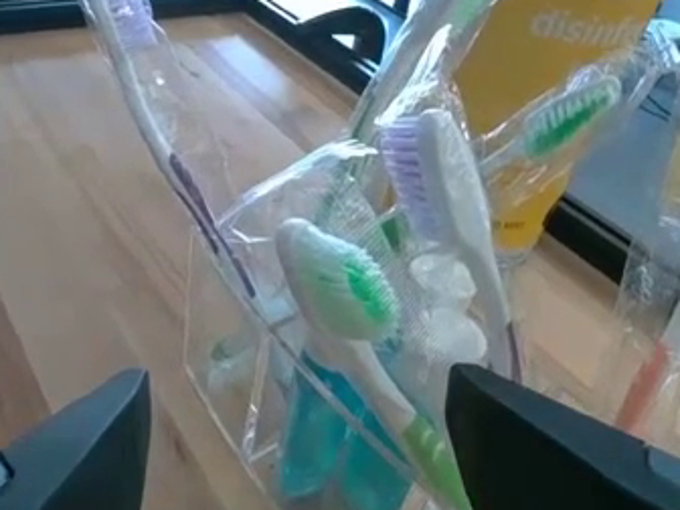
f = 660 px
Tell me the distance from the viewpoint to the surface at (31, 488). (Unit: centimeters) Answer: about 6.0 centimeters
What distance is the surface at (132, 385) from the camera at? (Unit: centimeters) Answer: about 9.0 centimeters
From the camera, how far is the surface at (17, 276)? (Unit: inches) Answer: about 12.0 inches
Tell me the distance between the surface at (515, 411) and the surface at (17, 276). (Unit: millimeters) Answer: about 284 millimeters
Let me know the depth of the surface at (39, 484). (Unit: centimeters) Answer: about 6.1 centimeters
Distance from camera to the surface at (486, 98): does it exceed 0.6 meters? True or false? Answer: false
